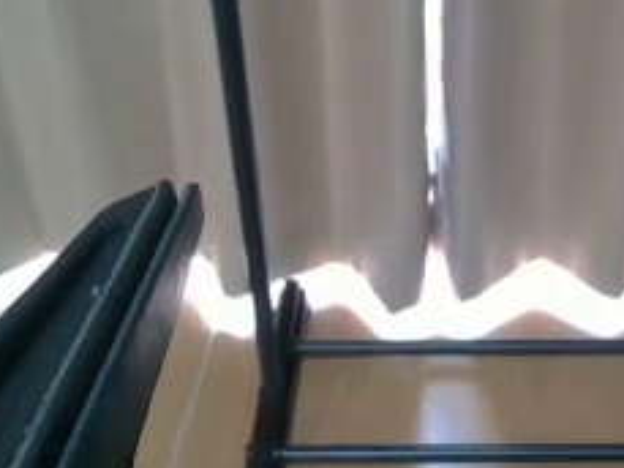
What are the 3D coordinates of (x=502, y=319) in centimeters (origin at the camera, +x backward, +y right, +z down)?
(-114.0, 25.1, 11.0)

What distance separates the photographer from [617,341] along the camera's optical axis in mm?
1068

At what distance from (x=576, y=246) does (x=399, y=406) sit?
12.23 inches

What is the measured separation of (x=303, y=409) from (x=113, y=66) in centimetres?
44.5

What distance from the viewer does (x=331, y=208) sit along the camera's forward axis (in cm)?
115.5

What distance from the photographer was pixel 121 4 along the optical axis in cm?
101.3

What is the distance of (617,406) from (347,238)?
0.401m

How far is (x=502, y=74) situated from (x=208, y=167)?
0.366 metres

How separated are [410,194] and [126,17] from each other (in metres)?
0.373

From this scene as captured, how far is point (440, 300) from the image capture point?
1.158 meters

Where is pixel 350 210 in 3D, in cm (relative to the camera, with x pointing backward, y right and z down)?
(-114.2, 5.4, -3.0)

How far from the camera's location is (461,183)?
1.063m

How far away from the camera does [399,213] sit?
109.5cm

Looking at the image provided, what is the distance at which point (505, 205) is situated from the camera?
1.097 meters

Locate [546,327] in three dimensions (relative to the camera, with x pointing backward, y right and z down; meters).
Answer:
(-1.127, 0.306, 0.121)

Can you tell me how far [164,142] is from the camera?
1.125 m

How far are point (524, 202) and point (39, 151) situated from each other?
0.597 m

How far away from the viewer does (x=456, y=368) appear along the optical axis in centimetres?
108.2
